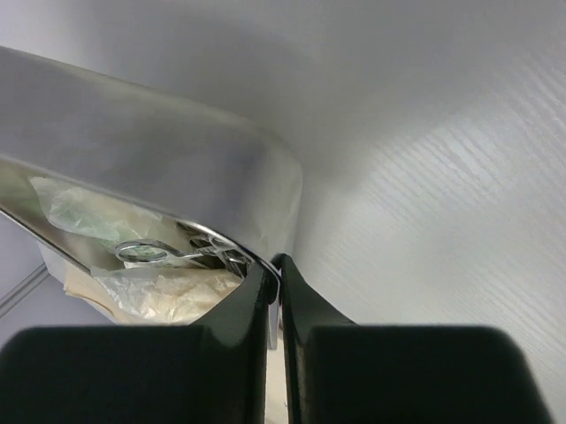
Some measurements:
[request] Which is closer to where the photo was taken from, point (461, 300) or point (454, 53)?
[reply] Point (454, 53).
[request] Which is closer to where the photo was taken from, point (462, 181) or point (398, 303)?
[reply] Point (462, 181).
[request] Which is closer to where the photo was taken from, point (194, 291) or point (198, 190)?
[reply] Point (198, 190).
[request] Say the depth of point (355, 177).
[reply] 16.2 cm.
[request] How far do you reckon point (454, 53) is from point (198, 190)?
[reply] 9.6 cm.
[request] Point (355, 177) and point (398, 303): distance?
[reply] 10.1 cm.
